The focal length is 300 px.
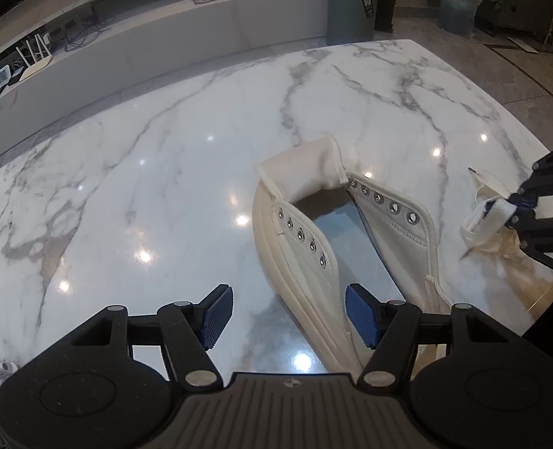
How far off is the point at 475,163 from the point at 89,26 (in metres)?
1.77

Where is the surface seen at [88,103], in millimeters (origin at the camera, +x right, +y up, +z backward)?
(-960, 605, -1238)

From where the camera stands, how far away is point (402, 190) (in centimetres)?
31.9

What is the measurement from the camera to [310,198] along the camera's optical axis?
26.6 centimetres

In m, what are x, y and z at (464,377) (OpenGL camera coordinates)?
(0.041, -0.034, -0.051)

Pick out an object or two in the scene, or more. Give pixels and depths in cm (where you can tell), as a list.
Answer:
- marble table [163, 175]: 35.3 cm
- long grey counter [163, 41]: 116.8 cm
- grey bin [352, 9]: 112.7 cm
- lace [484, 216]

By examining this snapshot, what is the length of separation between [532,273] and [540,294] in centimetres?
2.7

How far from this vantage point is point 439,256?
0.889ft

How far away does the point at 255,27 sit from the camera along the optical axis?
1.27 m

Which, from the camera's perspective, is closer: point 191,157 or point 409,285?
point 409,285

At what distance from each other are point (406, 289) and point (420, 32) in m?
2.01

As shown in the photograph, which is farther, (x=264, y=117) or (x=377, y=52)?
(x=377, y=52)

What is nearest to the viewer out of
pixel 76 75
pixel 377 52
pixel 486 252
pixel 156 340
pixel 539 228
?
pixel 156 340

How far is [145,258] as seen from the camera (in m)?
0.29

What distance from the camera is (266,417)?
0.153ft

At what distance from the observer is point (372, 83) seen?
44.5 cm

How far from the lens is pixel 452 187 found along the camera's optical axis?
12.54 inches

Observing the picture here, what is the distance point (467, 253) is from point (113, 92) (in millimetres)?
1580
